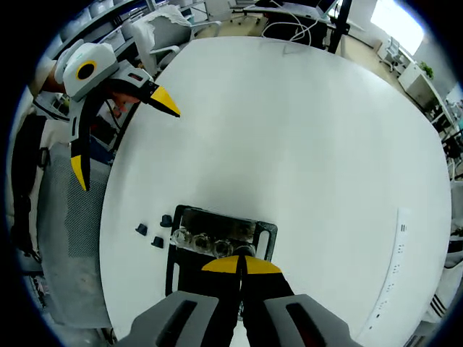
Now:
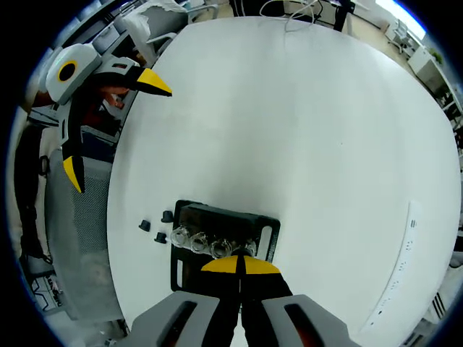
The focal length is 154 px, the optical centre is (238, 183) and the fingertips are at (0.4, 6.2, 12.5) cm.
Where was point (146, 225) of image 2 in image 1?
[143, 229]
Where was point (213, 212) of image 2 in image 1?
[215, 214]
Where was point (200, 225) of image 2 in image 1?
[201, 226]
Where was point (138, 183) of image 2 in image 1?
[137, 188]
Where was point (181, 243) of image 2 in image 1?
[182, 244]
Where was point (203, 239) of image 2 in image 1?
[205, 239]
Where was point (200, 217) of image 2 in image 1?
[202, 218]
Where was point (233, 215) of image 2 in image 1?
[233, 217]
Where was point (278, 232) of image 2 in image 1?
[275, 236]
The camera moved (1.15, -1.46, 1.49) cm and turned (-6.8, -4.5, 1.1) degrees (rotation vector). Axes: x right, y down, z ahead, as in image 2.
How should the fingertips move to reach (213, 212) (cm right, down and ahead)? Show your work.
Match in image 1: (215, 214)
Lens distortion: small
Corrected for the turn = (215, 214) rotated by (6.8, 4.5, -1.1) degrees = (228, 195)
Parallax in y = 195 - 212 = -17 px
Pixels from centre = 195 - 183 = 12 px
Depth = (focal length * move down - pixels from centre * move ahead) / parallax = (154 * (-1.46) - 12 * 1.49) / (-17) = (-224.84 - 17.88) / (-17) = -242.72 / (-17) = 14.3 cm
Right of the camera = (x - centre x) * depth / focal length = (213 - 238) * 14.3 / 154 = -2.3 cm
Down from the camera = (y - centre y) * depth / focal length = (212 - 183) * 14.3 / 154 = 2.7 cm
Offset = (right, down, depth) - fingertips = (-2.3, 2.7, 14.3) - (0.4, 6.2, 12.5) = (-2.7, -3.5, 1.8) cm
Is that point where the fingertips would close? no
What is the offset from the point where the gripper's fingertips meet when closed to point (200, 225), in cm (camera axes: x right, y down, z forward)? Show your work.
Match in image 1: (201, 226)
Lens distortion: small
Corrected for the turn = (201, 226) rotated by (6.8, 4.5, -1.1) degrees = (215, 207)
Parallax in y = 207 - 225 = -18 px
Pixels from centre = 207 - 183 = 24 px
Depth = (focal length * move down - pixels from centre * move ahead) / parallax = (154 * (-1.46) - 24 * 1.49) / (-18) = (-224.84 - 35.76) / (-18) = -260.6 / (-18) = 14.5 cm
Right of the camera ~ -3.8 cm
Down from the camera ~ 4.2 cm
Offset = (right, down, depth) - fingertips = (-3.8, 4.2, 14.5) - (0.4, 6.2, 12.5) = (-4.2, -2.0, 2.0) cm
Is that point where the fingertips would close? no
